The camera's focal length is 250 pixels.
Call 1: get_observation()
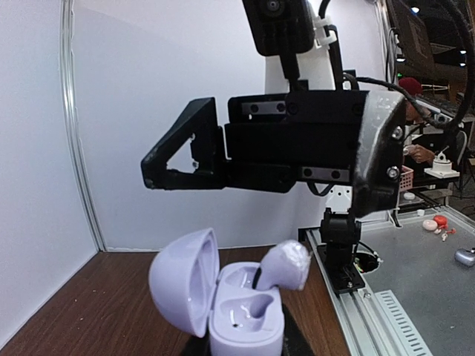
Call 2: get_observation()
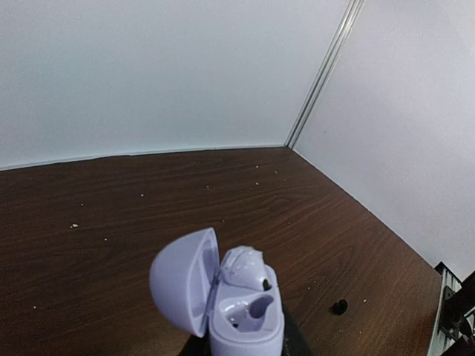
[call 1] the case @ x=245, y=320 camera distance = 2.6 in.
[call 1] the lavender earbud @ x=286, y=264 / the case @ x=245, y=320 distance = 0.8 in.
